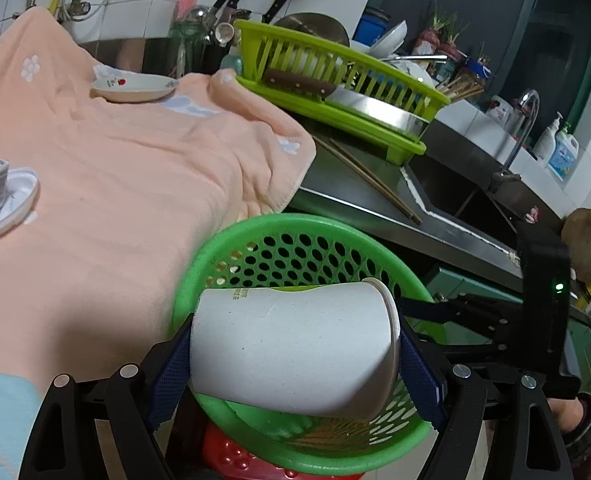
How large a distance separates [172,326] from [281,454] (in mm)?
115

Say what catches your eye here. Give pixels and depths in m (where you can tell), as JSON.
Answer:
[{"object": "red stool", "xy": [277, 470], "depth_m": 0.280}, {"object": "white lid", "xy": [11, 201]}, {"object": "white paper cup", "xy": [294, 346], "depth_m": 0.096}, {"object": "green perforated basket", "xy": [294, 244], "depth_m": 0.319}]

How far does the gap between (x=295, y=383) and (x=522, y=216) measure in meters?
1.109

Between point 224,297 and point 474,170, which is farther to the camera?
point 474,170

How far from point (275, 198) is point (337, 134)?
0.962 feet

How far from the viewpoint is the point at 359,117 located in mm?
429

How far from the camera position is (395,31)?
0.384m

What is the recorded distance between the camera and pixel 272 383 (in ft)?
0.305

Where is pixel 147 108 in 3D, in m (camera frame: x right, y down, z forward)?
(-0.242, -0.218, 0.345)

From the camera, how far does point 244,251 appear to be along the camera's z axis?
0.913 ft

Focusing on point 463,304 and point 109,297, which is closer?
point 109,297

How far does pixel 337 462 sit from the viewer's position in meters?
0.125

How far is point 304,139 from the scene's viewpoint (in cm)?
37.2

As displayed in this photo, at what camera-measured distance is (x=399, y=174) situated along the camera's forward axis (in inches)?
18.21

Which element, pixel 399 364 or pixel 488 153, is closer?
pixel 399 364

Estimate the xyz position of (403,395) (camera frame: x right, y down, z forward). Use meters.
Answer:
(0.116, 0.166, 0.230)

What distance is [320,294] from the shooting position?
0.371 feet

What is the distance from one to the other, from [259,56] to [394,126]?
0.274m
